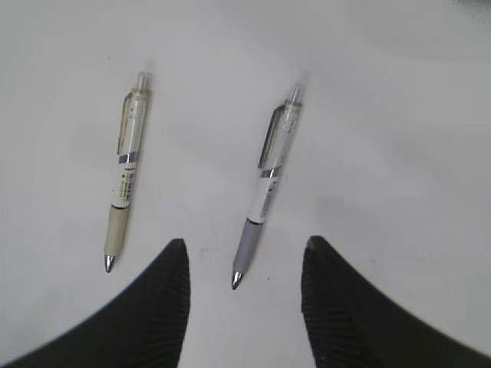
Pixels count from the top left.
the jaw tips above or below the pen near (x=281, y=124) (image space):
below
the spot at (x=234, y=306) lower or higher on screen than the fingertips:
lower
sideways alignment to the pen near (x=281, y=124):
0.026 metres to the right
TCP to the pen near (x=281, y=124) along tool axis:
0.125 metres
